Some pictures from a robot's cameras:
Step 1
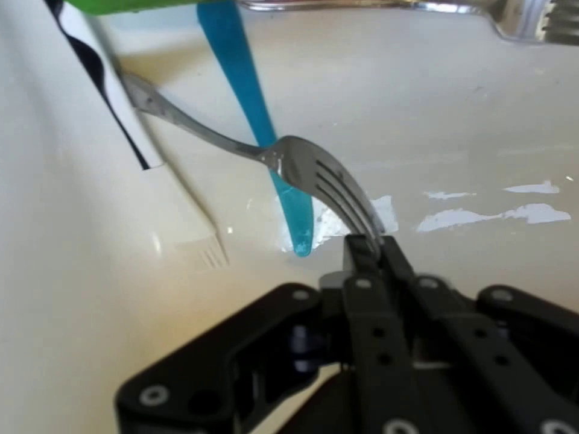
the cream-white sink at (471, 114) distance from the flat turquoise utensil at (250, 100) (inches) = 5.1
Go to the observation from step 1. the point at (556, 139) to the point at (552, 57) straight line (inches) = 1.9
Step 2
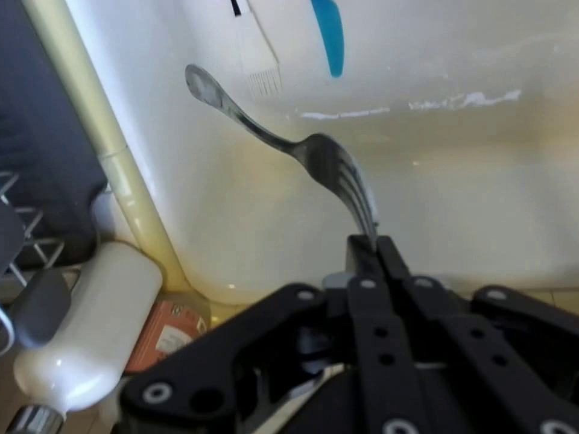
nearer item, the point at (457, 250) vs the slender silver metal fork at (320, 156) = slender silver metal fork at (320, 156)
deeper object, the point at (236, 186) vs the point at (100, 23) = point at (236, 186)
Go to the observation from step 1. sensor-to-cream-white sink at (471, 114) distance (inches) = 10.0
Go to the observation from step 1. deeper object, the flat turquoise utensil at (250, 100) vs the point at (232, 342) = flat turquoise utensil at (250, 100)
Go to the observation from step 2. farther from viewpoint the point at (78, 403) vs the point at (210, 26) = point at (210, 26)
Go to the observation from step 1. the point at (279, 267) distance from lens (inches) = 12.9
